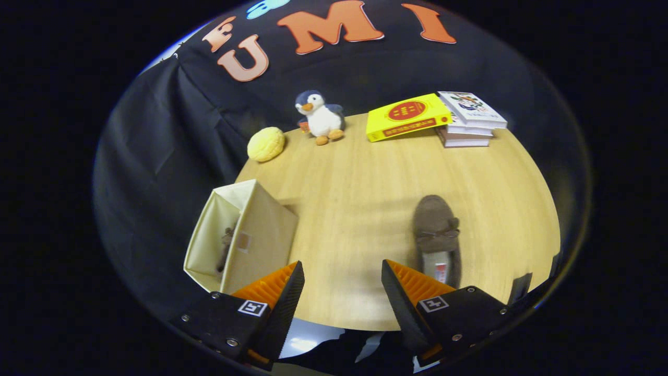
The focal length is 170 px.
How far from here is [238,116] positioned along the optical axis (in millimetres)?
839

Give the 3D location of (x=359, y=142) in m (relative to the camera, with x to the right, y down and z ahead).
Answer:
(0.063, -0.195, 0.526)

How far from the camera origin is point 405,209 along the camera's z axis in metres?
0.349

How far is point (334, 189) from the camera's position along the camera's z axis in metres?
0.448

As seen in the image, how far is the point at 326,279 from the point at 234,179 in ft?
3.411

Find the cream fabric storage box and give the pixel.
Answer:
(242, 237)

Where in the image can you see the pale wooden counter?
(365, 182)

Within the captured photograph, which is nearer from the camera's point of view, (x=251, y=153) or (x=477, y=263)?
(x=477, y=263)

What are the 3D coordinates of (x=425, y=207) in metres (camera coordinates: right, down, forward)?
(0.152, 0.026, 0.281)

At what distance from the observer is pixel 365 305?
25.8cm

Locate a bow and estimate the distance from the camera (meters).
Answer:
(436, 237), 0.231 meters

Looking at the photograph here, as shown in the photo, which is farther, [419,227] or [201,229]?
[201,229]

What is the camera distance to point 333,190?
1.472ft

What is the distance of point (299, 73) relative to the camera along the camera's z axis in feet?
1.825

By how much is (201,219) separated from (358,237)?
39.3 centimetres

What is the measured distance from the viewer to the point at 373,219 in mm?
363

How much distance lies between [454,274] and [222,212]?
1.813 ft

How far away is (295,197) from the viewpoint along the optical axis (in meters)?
0.484

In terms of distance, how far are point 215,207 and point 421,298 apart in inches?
19.26
